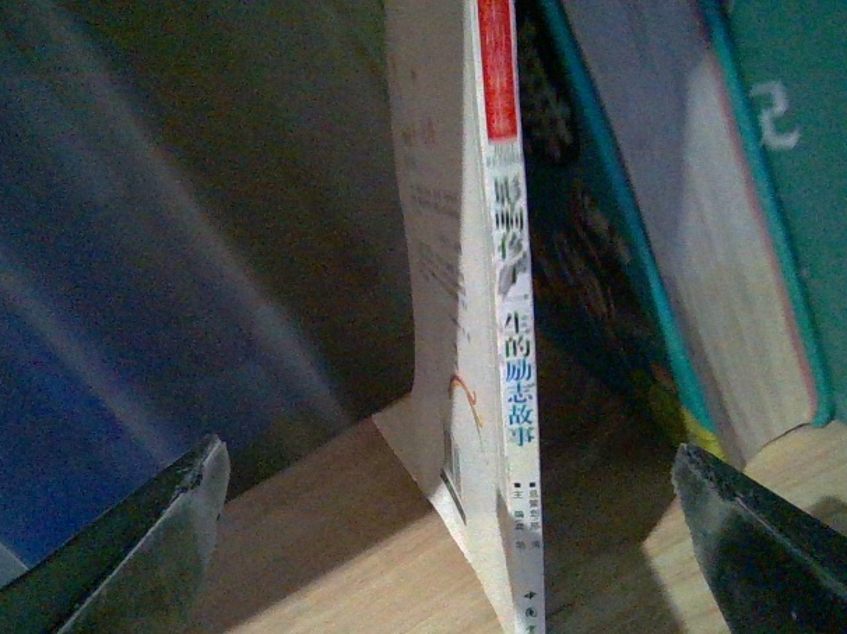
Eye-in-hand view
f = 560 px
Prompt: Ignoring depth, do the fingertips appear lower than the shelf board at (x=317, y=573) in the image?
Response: No

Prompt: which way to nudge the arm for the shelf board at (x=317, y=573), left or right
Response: Left

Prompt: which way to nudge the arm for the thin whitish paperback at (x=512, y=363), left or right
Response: Right

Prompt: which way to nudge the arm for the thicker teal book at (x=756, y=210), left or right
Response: Right

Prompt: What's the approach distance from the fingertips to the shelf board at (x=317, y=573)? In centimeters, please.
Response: Around 9.8 cm

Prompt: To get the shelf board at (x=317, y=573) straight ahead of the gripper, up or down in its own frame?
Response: Down

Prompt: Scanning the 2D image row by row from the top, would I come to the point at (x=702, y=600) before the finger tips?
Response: No

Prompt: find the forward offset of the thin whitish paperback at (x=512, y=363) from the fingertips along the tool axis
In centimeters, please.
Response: Around 2.6 cm

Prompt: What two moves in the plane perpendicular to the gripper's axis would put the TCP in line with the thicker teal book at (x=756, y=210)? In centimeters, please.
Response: Right: 9.1 cm and up: 2.4 cm

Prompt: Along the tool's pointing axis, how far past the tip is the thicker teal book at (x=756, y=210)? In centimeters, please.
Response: Around 7.4 cm

